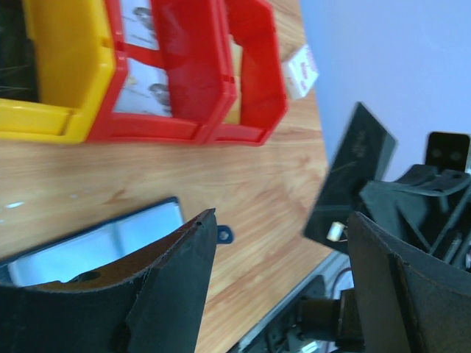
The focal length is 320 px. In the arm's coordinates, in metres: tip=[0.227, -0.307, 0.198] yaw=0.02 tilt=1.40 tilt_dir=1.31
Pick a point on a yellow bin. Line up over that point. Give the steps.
Yellow bin: at (68, 32)
Spot straight below the gripper: (75, 243)
Gap right in the image ≈ -0.057 m
Gap up in the image ≈ 0.130 m
Image right, in the arm's axes = (cos(yaw), sin(yaw)) = (cos(0.02), sin(0.02)) = (1.000, 0.020)
Image up, in the arm's axes = (-sin(yaw), cos(yaw)) = (-0.020, 1.000)
Move = gap right × image right + gap up × image up = -0.057 × (1.000, 0.020) + 0.130 × (-0.020, 1.000) = (-0.060, 0.129) m
Target = tip + move = (0.227, -0.307) + (-0.060, 0.129) = (0.167, -0.178) m
Length of the move = √((-0.060)² + 0.129²) = 0.142 m
Lined up to begin with (within 0.02 m)? 0.142 ≥ 0.02, so no
